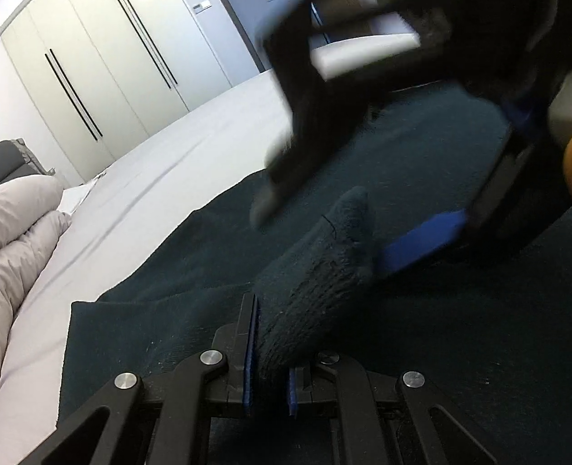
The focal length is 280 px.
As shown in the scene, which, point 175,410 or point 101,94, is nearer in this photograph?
point 175,410

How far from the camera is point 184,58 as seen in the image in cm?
175.1

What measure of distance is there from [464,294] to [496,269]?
30mm

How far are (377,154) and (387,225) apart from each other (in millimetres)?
106

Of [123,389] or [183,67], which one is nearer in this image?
[123,389]

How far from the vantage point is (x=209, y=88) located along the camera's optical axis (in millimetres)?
1932

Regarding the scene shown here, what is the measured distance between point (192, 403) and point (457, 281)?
15.1cm

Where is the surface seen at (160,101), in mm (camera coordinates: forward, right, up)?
(1880, -970, 1035)

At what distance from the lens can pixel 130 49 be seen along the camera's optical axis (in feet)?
5.150

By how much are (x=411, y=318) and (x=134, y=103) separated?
2362 mm

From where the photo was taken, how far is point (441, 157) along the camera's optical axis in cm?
22.4

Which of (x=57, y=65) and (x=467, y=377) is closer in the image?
(x=467, y=377)

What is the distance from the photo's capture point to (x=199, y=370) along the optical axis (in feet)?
0.227

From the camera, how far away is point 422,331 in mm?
130

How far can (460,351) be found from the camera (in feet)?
0.370

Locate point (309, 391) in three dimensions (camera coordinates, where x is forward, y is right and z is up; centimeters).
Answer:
(6.7, 0.7, -4.3)

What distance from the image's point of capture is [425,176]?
0.215 metres
